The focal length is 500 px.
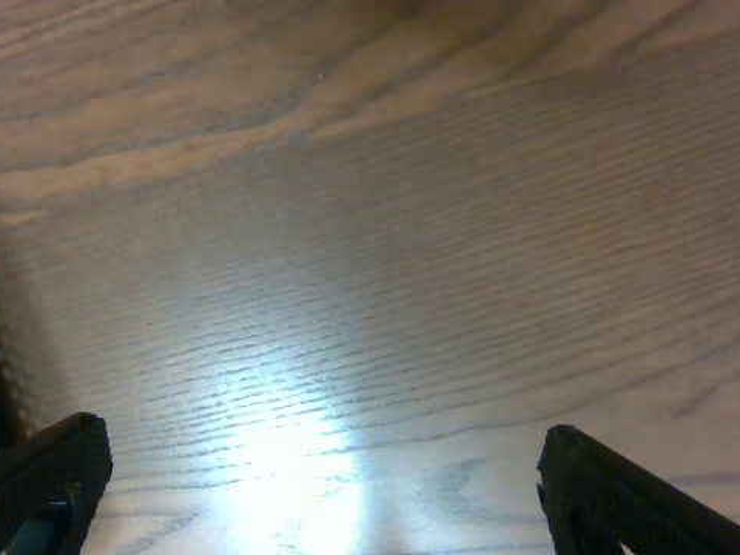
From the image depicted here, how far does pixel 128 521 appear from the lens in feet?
0.901

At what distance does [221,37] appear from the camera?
226 mm

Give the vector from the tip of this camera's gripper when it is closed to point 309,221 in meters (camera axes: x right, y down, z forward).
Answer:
(-0.021, -0.062, 0.150)

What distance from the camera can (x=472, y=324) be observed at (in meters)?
0.257

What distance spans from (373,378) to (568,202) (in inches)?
5.02

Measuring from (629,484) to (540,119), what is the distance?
0.649ft

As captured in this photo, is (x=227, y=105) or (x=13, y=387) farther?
(x=13, y=387)

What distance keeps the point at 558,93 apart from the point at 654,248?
0.087 metres

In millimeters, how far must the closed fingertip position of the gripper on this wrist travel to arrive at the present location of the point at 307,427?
179

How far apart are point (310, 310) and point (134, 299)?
0.302ft

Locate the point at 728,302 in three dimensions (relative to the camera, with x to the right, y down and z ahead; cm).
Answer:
(17.2, 1.2, 25.8)

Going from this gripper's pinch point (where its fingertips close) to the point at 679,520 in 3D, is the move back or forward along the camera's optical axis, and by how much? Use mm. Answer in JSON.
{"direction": "back", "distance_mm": 29}

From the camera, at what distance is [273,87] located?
0.760 ft

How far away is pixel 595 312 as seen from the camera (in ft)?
0.843

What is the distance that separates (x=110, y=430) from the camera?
10.39 inches

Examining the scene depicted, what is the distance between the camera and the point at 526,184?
0.244 meters

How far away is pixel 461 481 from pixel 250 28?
0.252 m

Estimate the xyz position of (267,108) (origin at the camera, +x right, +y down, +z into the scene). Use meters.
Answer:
(-0.049, -0.080, 0.233)

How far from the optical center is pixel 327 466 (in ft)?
0.887

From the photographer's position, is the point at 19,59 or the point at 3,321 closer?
the point at 19,59

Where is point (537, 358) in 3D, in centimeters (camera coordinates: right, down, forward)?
(8.3, 4.1, 26.1)

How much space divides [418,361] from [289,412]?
74mm

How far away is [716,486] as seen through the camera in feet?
0.909

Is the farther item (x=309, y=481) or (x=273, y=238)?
(x=309, y=481)

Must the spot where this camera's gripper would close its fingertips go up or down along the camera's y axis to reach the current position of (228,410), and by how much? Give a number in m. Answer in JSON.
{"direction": "down", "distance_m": 0.037}
